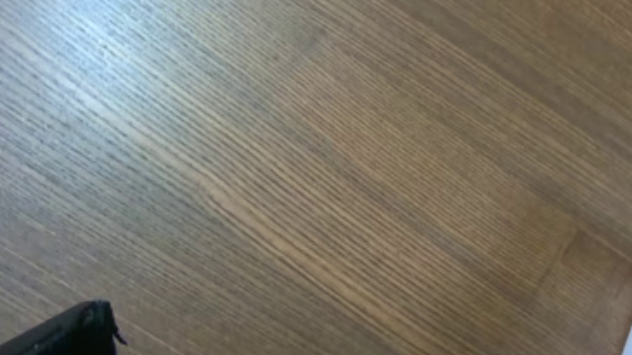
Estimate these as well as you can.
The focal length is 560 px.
### Find the real distance, not the image one, between the point at (530, 328) and the point at (430, 90). Round it. Don't use digits.
Five inches.

### Please verify whether the lens is less than 5 inches from the point at (245, 314).
No.

### What's the camera depth reading for the point at (264, 25)? Round it. Don't use digits.
Eleven inches.

### distance camera the point at (530, 328)
Round it. Don't use digits.
Eleven inches.

